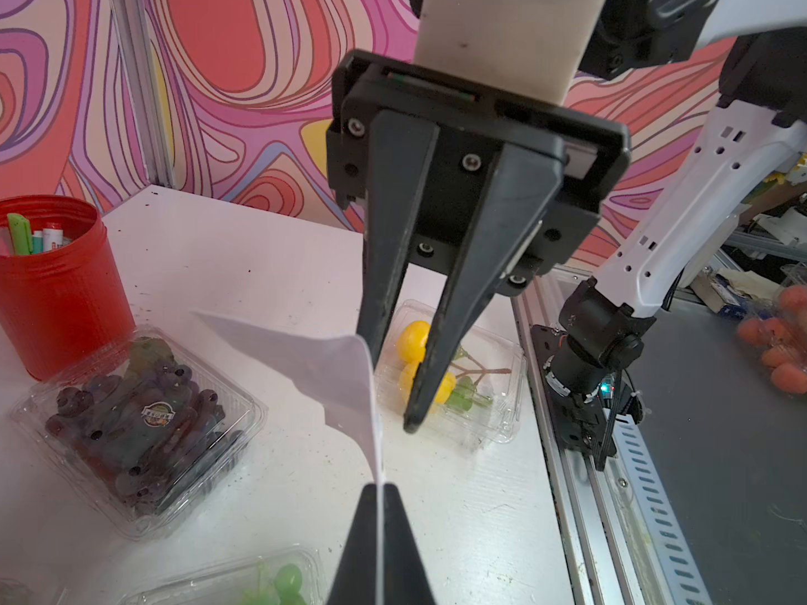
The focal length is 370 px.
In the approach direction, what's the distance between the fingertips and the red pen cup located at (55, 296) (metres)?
0.243
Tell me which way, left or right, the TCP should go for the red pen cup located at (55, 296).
left
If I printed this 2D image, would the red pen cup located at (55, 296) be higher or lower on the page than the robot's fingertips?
higher
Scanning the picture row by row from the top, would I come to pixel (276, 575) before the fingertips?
no
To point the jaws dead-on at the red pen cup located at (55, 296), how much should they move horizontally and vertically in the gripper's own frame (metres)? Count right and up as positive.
-0.296, -0.067
